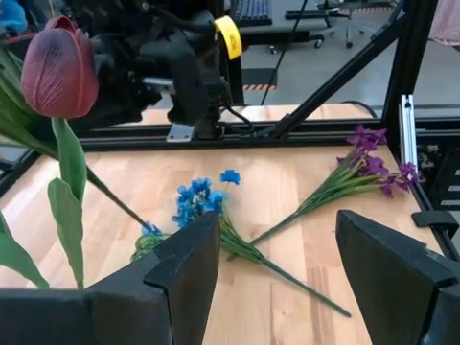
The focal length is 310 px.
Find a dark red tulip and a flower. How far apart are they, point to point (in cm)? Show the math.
Dark red tulip: at (58, 73), depth ≈ 14.3 cm
Flower: at (229, 176), depth ≈ 51.7 cm
Difference across the image ≈ 7.4 cm
Depth difference = 51.7 - 14.3 = 37.4 cm
Distance = √(difference across the image² + depth difference²) = √(7.4² + 37.4²) = 38.1 cm
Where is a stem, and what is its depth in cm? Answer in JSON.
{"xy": [264, 260], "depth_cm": 41.5}
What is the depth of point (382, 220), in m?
0.466
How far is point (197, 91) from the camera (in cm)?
23.4
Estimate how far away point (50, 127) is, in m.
0.228
